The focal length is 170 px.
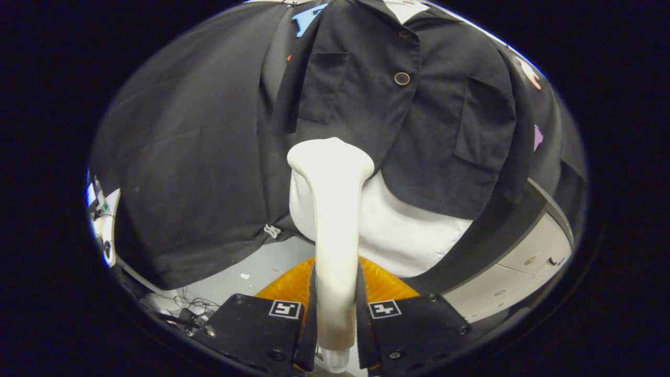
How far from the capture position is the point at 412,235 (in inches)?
8.83

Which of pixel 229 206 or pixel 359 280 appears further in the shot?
pixel 229 206

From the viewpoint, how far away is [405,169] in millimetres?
205

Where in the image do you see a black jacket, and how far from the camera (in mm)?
(419, 120), 179 mm

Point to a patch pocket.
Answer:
(484, 125)

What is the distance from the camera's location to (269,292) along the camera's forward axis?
0.076m

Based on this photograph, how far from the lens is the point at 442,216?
20.4cm

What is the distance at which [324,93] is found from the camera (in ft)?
0.710

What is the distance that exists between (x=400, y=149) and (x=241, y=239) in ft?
4.073

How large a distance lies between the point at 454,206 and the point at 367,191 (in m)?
0.133

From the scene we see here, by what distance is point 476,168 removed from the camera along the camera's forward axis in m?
0.167

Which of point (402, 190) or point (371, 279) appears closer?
point (371, 279)

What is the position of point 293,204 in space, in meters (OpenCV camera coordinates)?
(-0.088, 0.029, 0.312)

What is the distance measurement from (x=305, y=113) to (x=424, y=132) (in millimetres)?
184

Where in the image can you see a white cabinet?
[523, 262]

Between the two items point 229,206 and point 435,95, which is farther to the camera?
point 229,206

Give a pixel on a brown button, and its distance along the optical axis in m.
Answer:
(402, 78), 0.165 m

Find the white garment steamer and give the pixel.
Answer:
(332,220)

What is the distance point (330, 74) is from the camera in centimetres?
20.0

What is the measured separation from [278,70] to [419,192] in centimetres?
82.4

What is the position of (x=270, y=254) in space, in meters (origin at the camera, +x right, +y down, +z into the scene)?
(-0.484, 0.509, 1.036)

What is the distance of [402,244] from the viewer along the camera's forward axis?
23.8cm
